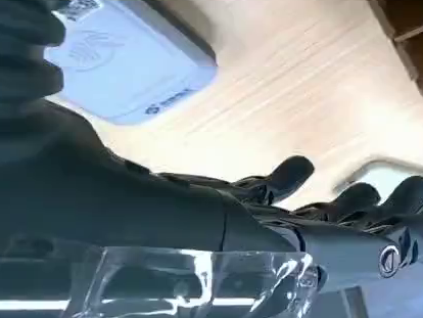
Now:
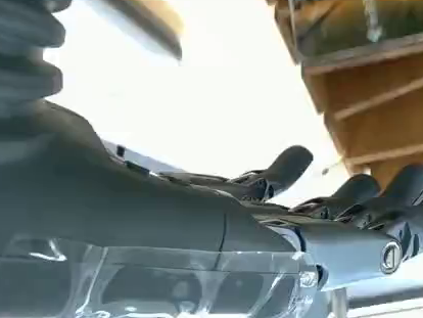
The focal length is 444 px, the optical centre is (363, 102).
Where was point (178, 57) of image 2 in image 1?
[216, 58]
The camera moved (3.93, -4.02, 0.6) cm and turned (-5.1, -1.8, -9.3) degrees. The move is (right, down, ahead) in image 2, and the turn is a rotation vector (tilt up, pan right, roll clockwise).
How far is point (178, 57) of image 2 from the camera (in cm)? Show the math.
In image 1: (216, 58)
Lens distortion: small
Corrected for the turn = (216, 58) rotated by (5.1, 1.8, 9.3) degrees = (241, -4)
Shift in x = 241 - 178 = 63 px
Pixels from centre = 241 - 363 = -122 px
Depth = (focal length · move right - pixels from centre · move ahead) / shift = (444 · 3.93 - (-122) · 0.6) / 63 = (1744.92 - (-73.2)) / 63 = 1818.12 / 63 = 28.9 cm
